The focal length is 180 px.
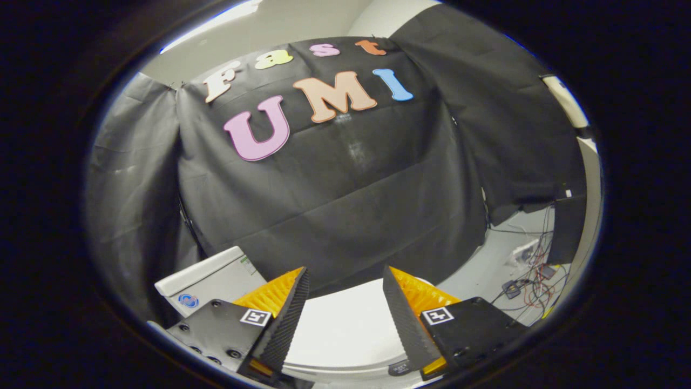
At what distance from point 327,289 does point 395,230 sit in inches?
16.63

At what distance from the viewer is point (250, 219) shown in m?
0.64

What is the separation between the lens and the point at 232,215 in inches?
24.21

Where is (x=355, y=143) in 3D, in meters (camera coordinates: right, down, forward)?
(0.021, -0.281, 0.718)

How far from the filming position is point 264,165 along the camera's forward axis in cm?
65.7

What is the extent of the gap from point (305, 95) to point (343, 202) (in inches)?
22.97

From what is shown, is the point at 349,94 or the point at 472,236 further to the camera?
the point at 472,236

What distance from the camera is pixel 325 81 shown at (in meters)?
0.66

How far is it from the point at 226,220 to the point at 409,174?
0.85 m

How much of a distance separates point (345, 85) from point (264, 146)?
0.50m

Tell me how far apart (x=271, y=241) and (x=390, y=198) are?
54.4 cm

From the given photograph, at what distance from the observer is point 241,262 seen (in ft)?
1.34

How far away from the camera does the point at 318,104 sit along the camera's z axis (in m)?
0.65

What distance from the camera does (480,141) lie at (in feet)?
2.72

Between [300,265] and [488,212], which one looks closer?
[300,265]

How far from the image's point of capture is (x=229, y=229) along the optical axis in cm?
60.6

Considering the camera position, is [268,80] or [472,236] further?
[472,236]

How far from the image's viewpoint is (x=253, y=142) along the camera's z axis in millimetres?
636

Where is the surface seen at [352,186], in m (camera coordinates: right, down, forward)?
(0.009, -0.073, 0.726)

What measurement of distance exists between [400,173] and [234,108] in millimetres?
883

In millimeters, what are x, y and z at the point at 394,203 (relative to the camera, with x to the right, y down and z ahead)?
(195, 10, 761)
